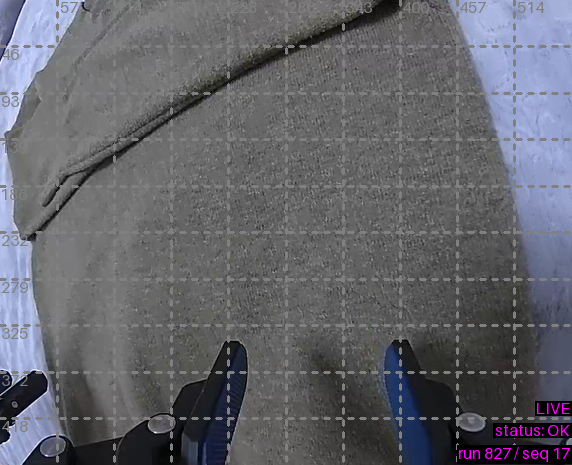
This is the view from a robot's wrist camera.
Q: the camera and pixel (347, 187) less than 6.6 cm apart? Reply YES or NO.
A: NO.
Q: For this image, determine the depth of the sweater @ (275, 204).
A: Approximately 17.2 cm.
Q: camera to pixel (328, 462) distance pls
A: Approximately 15.1 cm.
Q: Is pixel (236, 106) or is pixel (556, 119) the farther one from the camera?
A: Pixel (236, 106).
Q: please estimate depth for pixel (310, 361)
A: Approximately 15.9 cm.
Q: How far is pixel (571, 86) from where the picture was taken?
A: Approximately 11.6 cm.
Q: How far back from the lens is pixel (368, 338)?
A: Approximately 14.6 cm.
